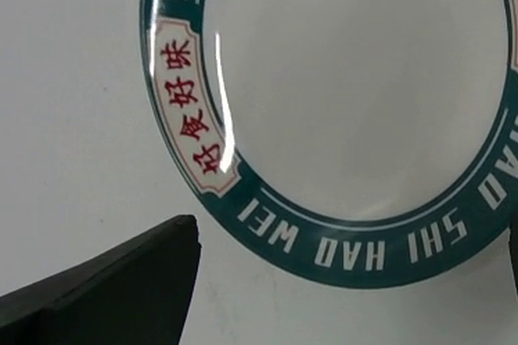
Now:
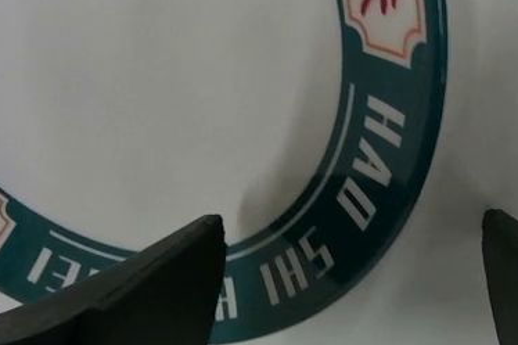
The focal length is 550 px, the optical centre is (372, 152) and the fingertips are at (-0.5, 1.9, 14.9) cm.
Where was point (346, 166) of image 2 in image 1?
[490, 165]
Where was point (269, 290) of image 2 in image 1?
[411, 251]
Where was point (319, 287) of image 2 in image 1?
[450, 252]
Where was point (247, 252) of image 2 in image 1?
[402, 223]
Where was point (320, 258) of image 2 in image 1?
[456, 230]
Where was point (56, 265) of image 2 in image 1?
[259, 212]
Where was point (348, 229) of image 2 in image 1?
[482, 209]
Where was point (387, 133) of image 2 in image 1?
out of view
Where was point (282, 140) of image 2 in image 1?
[447, 143]
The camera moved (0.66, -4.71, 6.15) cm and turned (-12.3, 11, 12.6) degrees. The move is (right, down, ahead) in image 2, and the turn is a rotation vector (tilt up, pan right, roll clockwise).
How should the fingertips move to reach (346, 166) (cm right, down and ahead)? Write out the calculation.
In image 1: (490, 165)
Lens distortion: small
Corrected for the turn = (490, 165) rotated by (12.3, -11, -12.6) degrees = (371, 33)
Parallax in y = 33 - 166 = -133 px
Pixels from centre = 33 - 152 = -119 px
Depth = (focal length * move down - pixels from centre * move ahead) / parallax = (550 * (-4.71) - (-119) * 6.15) / (-133) = (-2590.5 - (-731.85)) / (-133) = -1858.65 / (-133) = 14.0 cm
Right of the camera = (x - centre x) * depth / focal length = (346 - 372) * 14.0 / 550 = -0.7 cm
Down from the camera = (y - centre y) * depth / focal length = (166 - 152) * 14.0 / 550 = 0.4 cm
Offset = (right, down, depth) - fingertips = (-0.7, 0.4, 14.0) - (-0.5, 1.9, 14.9) = (-0.2, -1.5, -0.9) cm
Between the fingers? maybe
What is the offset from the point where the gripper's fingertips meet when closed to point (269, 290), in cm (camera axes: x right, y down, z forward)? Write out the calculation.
In image 1: (411, 251)
Lens distortion: small
Corrected for the turn = (411, 251) rotated by (12.3, -11, -12.6) degrees = (313, 133)
Parallax in y = 133 - 290 = -157 px
Pixels from centre = 133 - 152 = -19 px
Depth = (focal length * move down - pixels from centre * move ahead) / parallax = (550 * (-4.71) - (-19) * 6.15) / (-157) = (-2590.5 - (-116.85)) / (-157) = -2473.65 / (-157) = 15.8 cm
Right of the camera = (x - centre x) * depth / focal length = (269 - 372) * 15.8 / 550 = -3.0 cm
Down from the camera = (y - centre y) * depth / focal length = (290 - 152) * 15.8 / 550 = 4.0 cm
Offset = (right, down, depth) - fingertips = (-3.0, 4.0, 15.8) - (-0.5, 1.9, 14.9) = (-2.5, 2.1, 0.9) cm
Between the fingers? no
